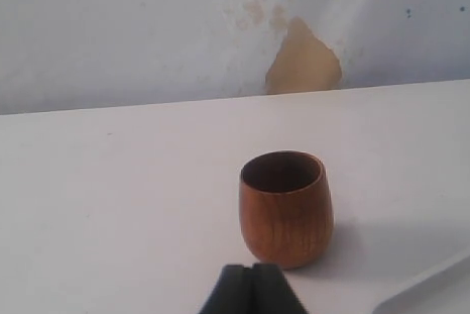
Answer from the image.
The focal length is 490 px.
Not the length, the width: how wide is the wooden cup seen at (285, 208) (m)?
0.072 m.
